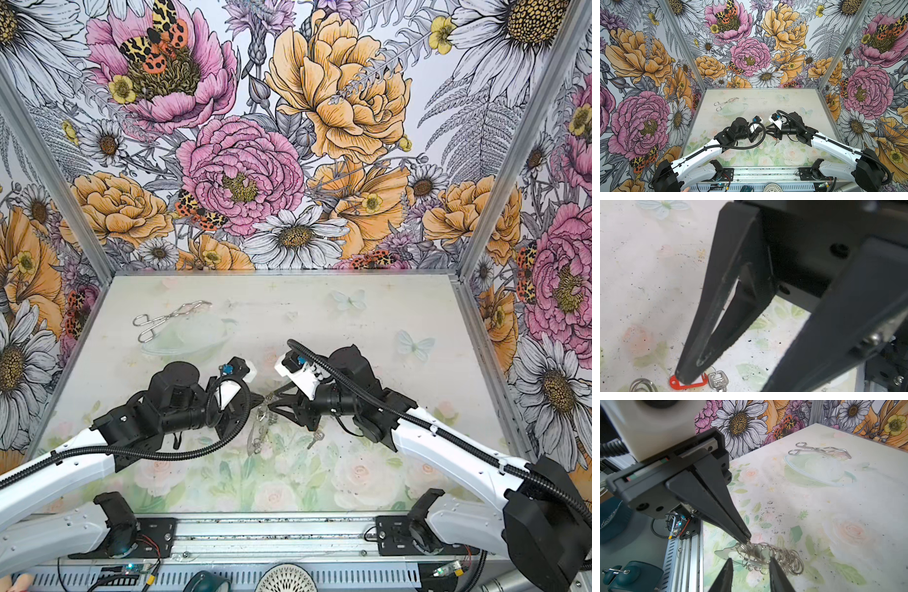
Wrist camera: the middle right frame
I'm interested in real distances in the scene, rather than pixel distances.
Operator: Now find how far point column 766, row 298 is from point column 819, row 337.
Robot: ~0.07 m
Operator: How far does point column 733, row 307 lie from the point of view of this shot?
Robot: ~0.14 m
Operator: If I'm looking through this camera, how far away is point column 819, row 337?
Robot: ~0.09 m
Operator: Are the camera and point column 867, row 318 more than 0.04 m apart?
Robot: yes
Operator: Compute the depth of point column 766, row 298 in camera coordinates.
Robot: ~0.15 m
Operator: the depth at point column 763, row 236?
Robot: ~0.12 m
Operator: distance camera point column 751, row 261
Robot: ~0.12 m
Operator: depth from camera for point column 715, row 258
Robot: ~0.11 m
